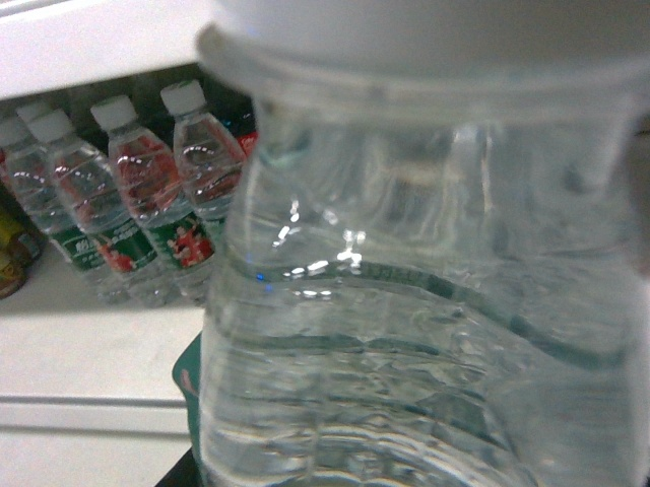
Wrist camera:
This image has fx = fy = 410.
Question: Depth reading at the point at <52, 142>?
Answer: 36 centimetres

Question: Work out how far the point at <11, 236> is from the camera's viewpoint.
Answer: 59 centimetres

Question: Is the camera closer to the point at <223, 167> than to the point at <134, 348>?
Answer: Yes

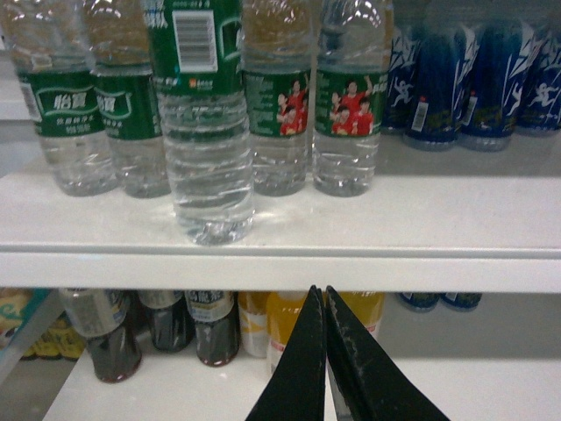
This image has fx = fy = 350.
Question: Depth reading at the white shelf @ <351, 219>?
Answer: 31 centimetres

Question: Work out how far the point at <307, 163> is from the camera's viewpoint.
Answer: 38 centimetres

